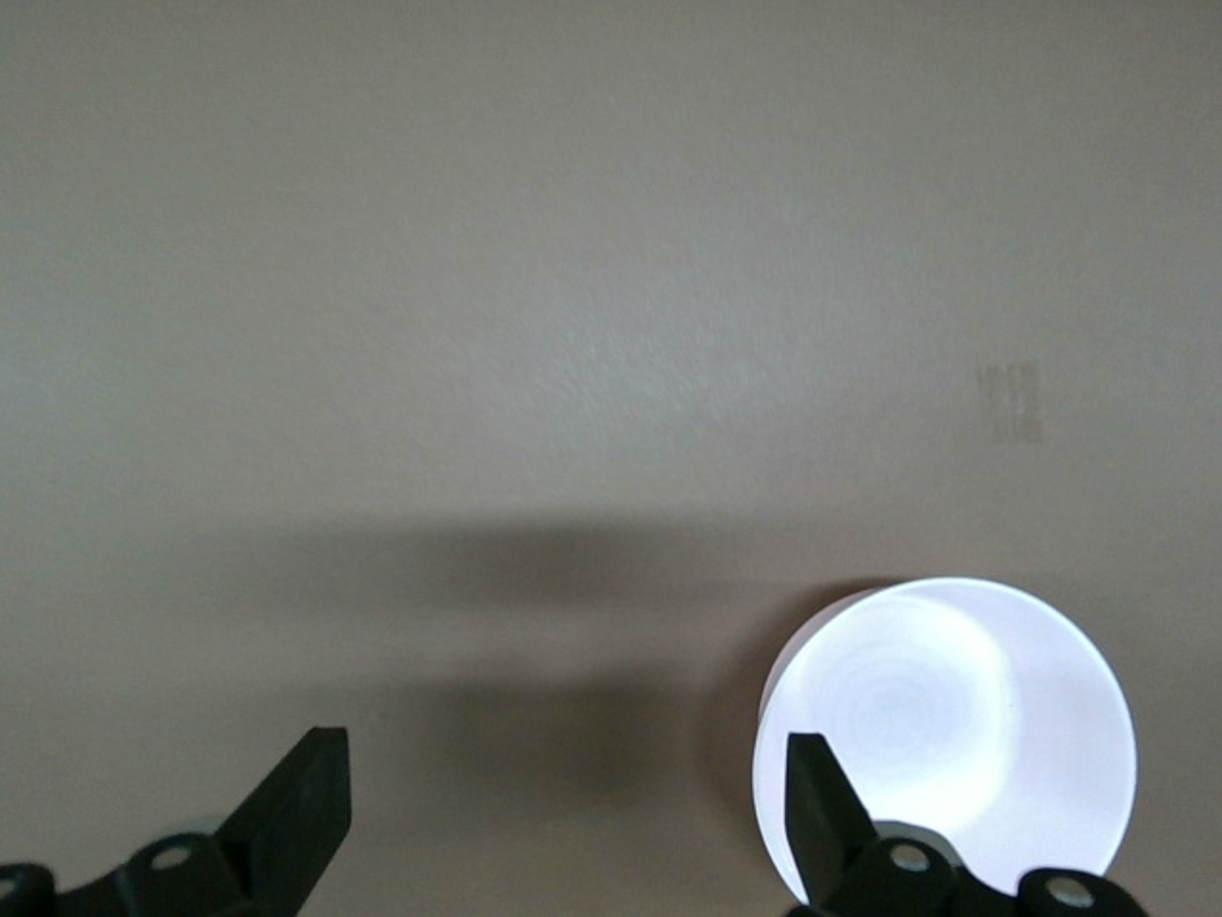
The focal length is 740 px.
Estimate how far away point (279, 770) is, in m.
0.129
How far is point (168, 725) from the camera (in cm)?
26.3
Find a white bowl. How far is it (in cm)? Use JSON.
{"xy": [969, 711], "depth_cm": 26.8}
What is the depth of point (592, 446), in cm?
26.3
